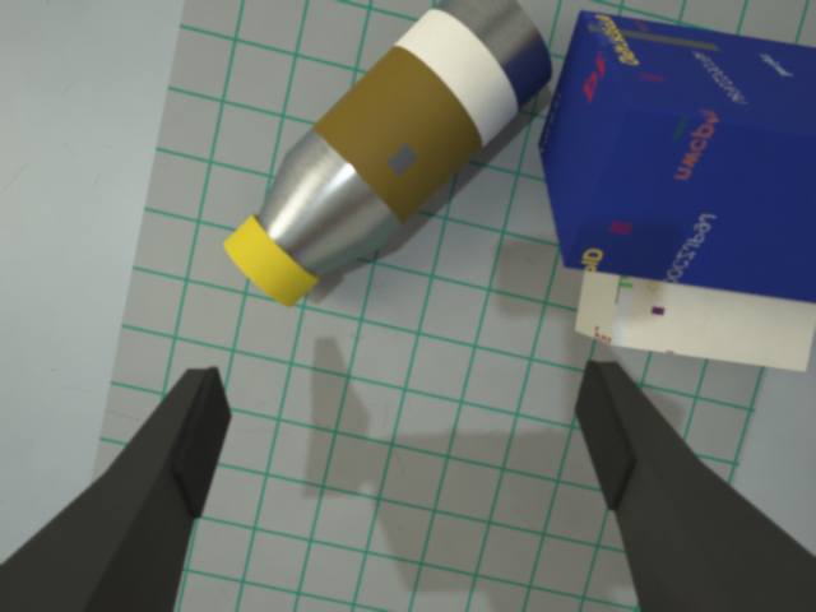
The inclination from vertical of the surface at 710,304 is 90°.
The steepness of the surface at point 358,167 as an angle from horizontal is 3°.
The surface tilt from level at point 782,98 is 51°.
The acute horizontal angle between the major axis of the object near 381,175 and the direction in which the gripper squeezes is 43°.
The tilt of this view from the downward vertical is 5°.
